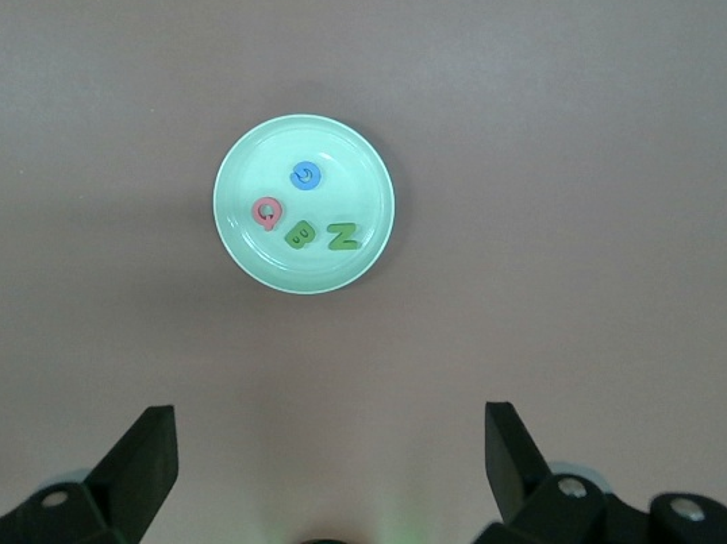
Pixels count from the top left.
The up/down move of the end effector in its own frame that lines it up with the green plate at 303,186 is 2.0 in up.
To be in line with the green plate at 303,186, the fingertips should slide 2.1 in to the left.
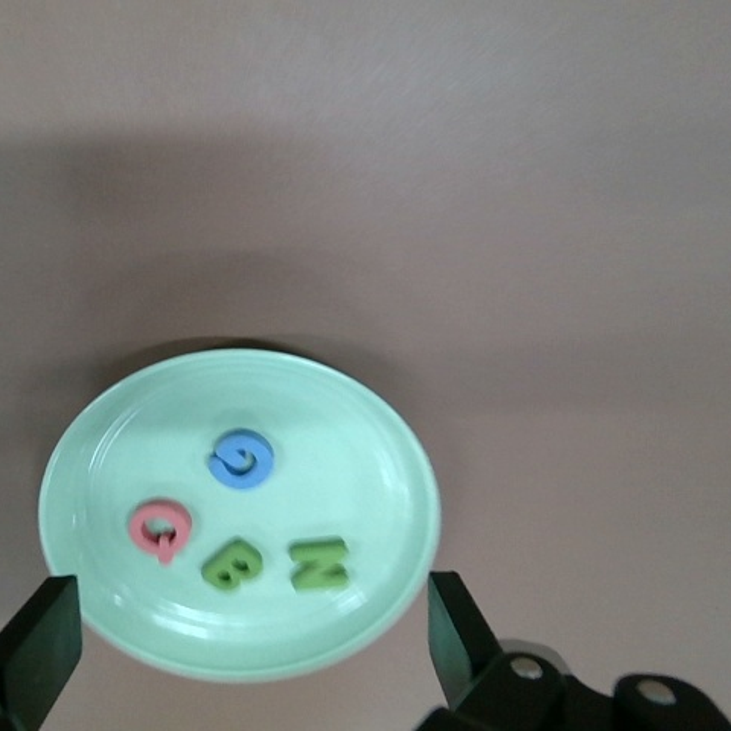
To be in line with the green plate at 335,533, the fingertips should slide 1.4 in to the right.
